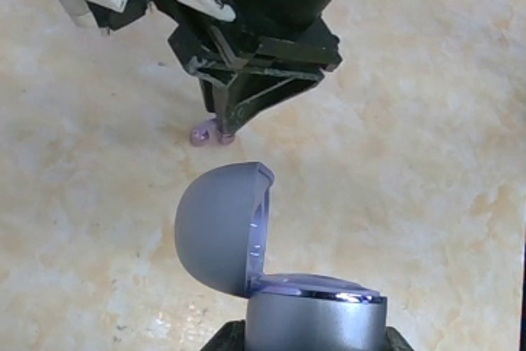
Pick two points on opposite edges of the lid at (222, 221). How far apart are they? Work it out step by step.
Real span: about 2.4 cm
Edges: (214, 287), (229, 165)
Apparent span = sqrt((229 - 214)^2 + (287 - 165)^2) = 123 px
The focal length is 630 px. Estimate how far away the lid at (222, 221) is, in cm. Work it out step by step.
Distance from the camera = focal length * real span / apparent span = 630 * 2.4 / 123 = 12.3 cm
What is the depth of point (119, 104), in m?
0.411
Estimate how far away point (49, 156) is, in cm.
38.0
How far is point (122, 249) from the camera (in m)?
0.373
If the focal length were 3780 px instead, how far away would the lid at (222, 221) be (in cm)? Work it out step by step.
Distance from the camera = focal length * real span / apparent span = 3780 * 2.4 / 123 = 73.8 cm
